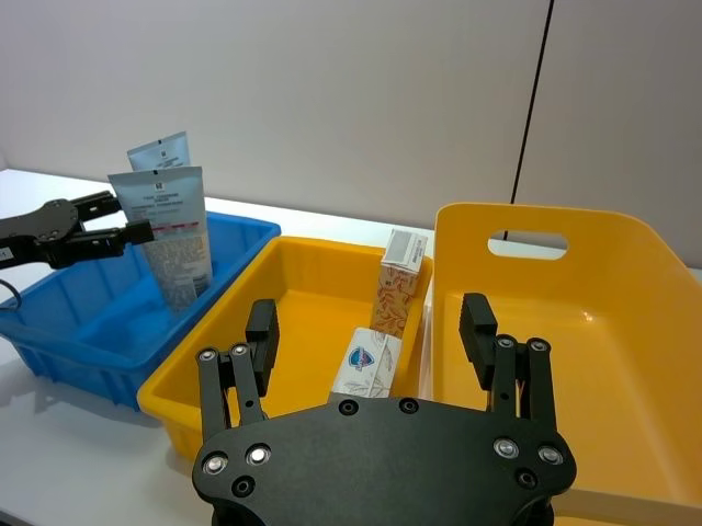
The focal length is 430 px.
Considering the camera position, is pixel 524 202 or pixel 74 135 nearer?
pixel 524 202

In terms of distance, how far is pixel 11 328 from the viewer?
0.38 metres

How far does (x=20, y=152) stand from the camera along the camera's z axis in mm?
823

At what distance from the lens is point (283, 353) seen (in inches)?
16.51

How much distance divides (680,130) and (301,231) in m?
0.46

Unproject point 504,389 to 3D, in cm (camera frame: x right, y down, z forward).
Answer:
(5.0, 4.2, 14.1)

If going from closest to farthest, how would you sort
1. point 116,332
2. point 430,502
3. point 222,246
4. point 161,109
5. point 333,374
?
point 430,502 → point 333,374 → point 116,332 → point 222,246 → point 161,109

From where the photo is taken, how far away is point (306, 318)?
0.46 meters

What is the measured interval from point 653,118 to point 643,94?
0.03 metres

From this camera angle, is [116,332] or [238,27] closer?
[116,332]

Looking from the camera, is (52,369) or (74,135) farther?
(74,135)

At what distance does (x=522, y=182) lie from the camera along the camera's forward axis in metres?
0.54

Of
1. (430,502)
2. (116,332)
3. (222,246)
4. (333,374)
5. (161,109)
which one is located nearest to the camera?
(430,502)

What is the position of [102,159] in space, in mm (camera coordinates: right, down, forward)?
(-445, -182, 759)

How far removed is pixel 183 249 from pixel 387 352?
0.746 ft

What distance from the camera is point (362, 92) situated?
0.54 m

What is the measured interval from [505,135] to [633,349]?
0.891 feet

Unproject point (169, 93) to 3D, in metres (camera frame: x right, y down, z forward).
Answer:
(-0.273, -0.250, 0.636)

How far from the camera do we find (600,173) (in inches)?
19.52

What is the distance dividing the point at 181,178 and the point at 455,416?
1.056 feet

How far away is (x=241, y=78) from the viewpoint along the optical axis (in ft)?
1.91

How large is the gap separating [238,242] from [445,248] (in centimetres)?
24.8

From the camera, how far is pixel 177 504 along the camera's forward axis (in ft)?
1.00
